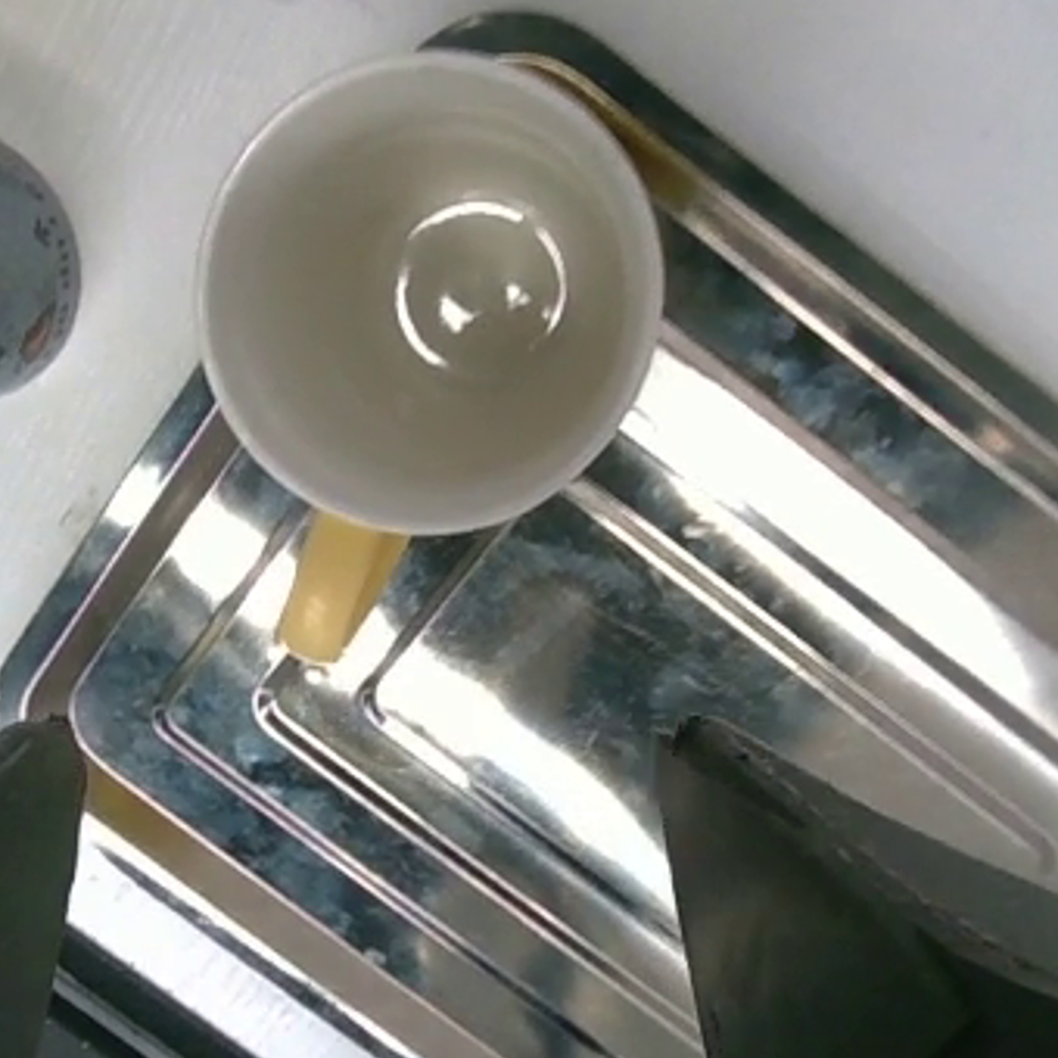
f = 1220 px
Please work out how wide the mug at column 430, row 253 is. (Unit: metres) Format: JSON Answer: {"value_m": 0.081}
